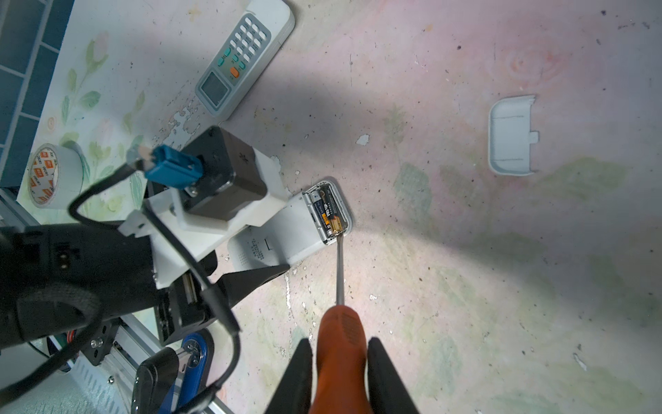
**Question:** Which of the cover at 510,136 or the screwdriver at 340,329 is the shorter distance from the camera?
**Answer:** screwdriver

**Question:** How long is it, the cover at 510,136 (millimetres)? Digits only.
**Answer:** 57

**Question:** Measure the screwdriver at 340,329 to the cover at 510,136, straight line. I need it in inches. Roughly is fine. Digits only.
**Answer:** 8

